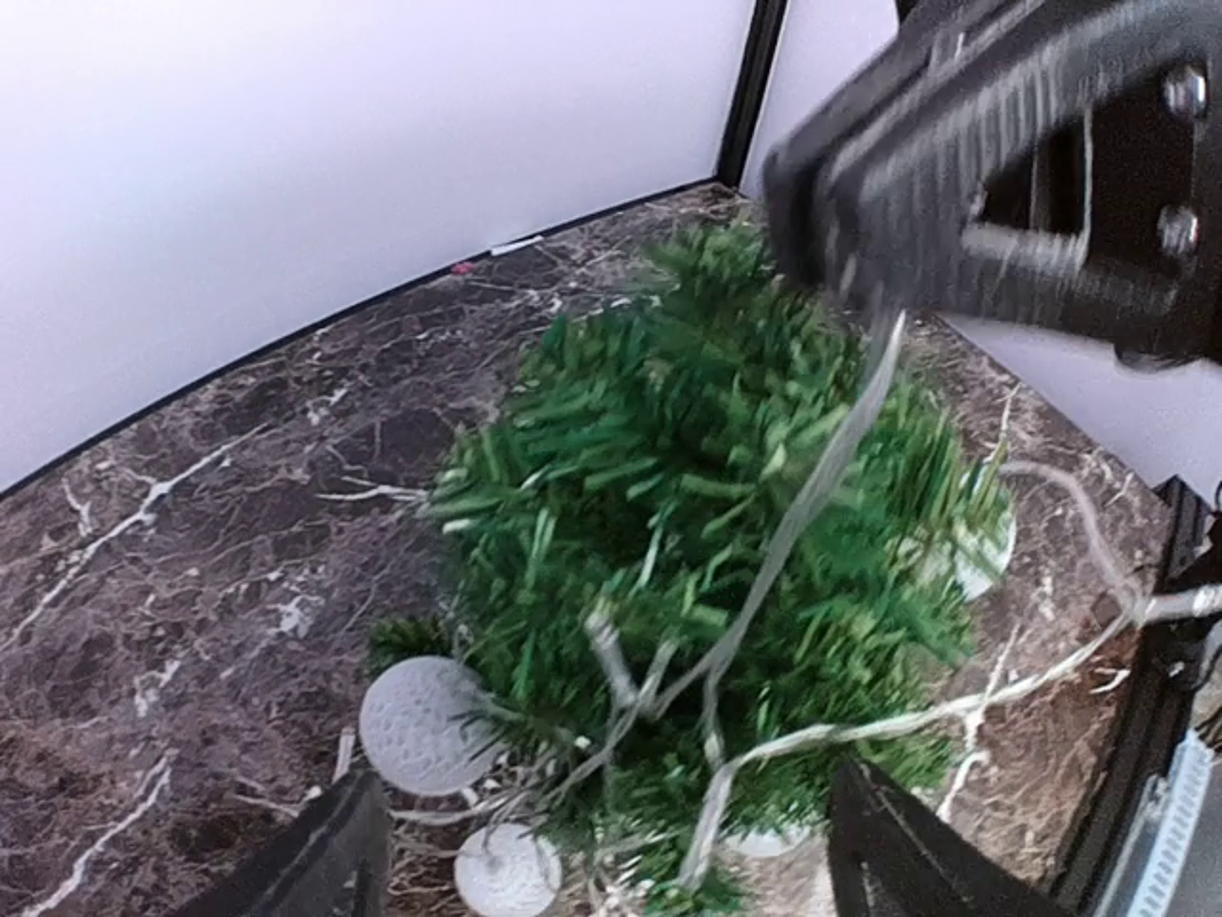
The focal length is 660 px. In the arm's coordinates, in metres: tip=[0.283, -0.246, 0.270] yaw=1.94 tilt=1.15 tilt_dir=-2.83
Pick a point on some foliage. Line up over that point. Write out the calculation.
Foliage: pixel (642, 463)
Where the gripper would land: (538, 899)
Error right in the image ≈ 0.008 m
Error up in the image ≈ 0.075 m
Image right, in the arm's axes = (cos(yaw), sin(yaw)) = (cos(1.94), sin(1.94)) = (-0.361, 0.933)
Image up, in the arm's axes = (-sin(yaw), cos(yaw)) = (-0.933, -0.361)
Move = error right × image right + error up × image up = 0.008 × (-0.361, 0.933) + 0.075 × (-0.933, -0.361) = (-0.073, -0.020) m
New position = tip + move = (0.283, -0.246) + (-0.073, -0.020) = (0.210, -0.266) m
Length of the move = √((-0.073)² + (-0.020)²) = 0.076 m
Lined up already (within 0.02 m)? 0.076 ≥ 0.02, so no
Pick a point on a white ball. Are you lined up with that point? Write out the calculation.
White ball: pixel (426, 746)
Where the gripper would land: (538, 899)
Error right in the image ≈ -0.044 m
Error up in the image ≈ 0.039 m
Image right, in the arm's axes = (cos(yaw), sin(yaw)) = (cos(1.94), sin(1.94)) = (-0.361, 0.933)
Image up, in the arm's axes = (-sin(yaw), cos(yaw)) = (-0.933, -0.361)
Move = error right × image right + error up × image up = -0.044 × (-0.361, 0.933) + 0.039 × (-0.933, -0.361) = (-0.021, -0.055) m
New position = tip + move = (0.283, -0.246) + (-0.021, -0.055) = (0.262, -0.301) m
Length of the move = √((-0.021)² + (-0.055)²) = 0.059 m
Lined up (within 0.02 m)? 0.059 ≥ 0.02, so no
